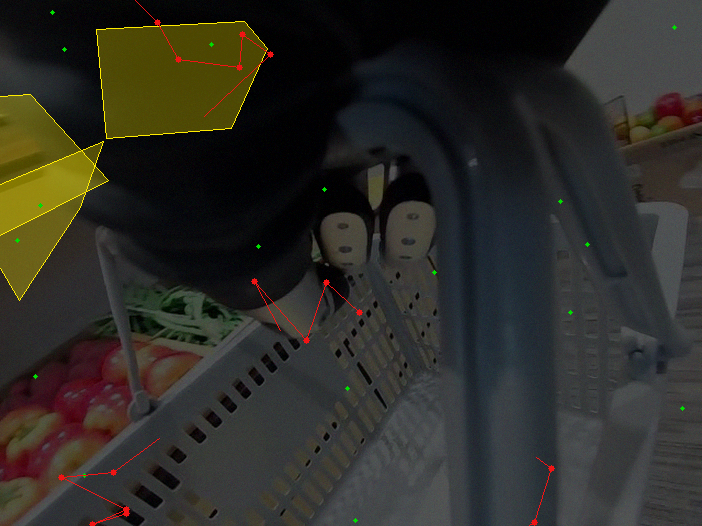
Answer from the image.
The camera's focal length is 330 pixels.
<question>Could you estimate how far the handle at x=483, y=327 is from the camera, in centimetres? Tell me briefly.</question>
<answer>I'd estimate 5.1 cm.</answer>
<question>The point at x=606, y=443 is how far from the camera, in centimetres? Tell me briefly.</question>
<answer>Around 15.2 cm.</answer>
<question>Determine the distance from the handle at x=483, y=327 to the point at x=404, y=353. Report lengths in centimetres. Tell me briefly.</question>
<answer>Close to 34.5 cm.</answer>
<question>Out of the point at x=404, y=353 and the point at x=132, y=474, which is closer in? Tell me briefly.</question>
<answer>The point at x=132, y=474 is closer.</answer>
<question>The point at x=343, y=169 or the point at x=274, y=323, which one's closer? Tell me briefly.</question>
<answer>The point at x=343, y=169 is closer.</answer>
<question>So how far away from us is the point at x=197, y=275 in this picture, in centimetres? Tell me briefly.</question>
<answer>It's 7.3 cm away.</answer>
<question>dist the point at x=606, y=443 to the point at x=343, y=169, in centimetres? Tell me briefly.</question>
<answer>Looks like 17.5 cm.</answer>
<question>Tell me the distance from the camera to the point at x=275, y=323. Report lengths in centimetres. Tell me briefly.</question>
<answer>10.3 cm, roughly.</answer>
